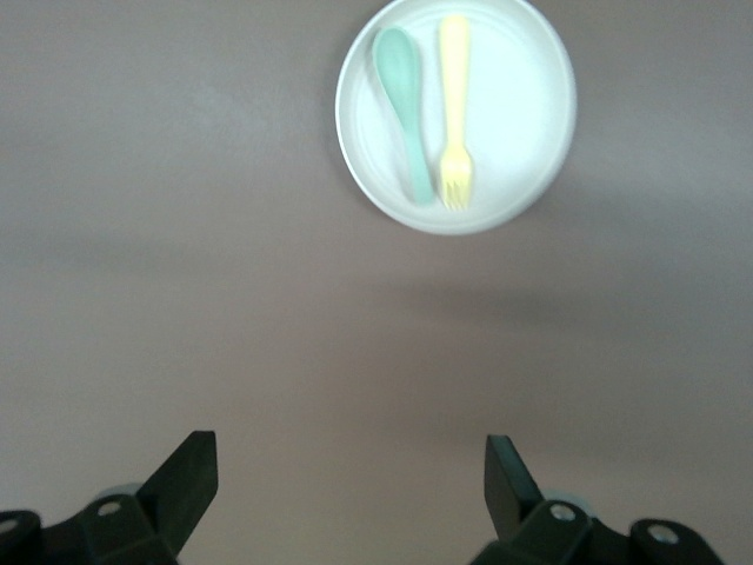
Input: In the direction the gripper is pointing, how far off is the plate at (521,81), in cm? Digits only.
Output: 25.2
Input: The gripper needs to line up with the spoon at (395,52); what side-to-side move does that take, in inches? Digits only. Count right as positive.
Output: 0.9
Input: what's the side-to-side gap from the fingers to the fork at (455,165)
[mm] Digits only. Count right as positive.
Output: 77
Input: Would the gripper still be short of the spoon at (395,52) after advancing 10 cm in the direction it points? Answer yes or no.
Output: Yes
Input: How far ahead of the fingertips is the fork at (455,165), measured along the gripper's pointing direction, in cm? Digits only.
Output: 25.7
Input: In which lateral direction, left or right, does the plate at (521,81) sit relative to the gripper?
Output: right
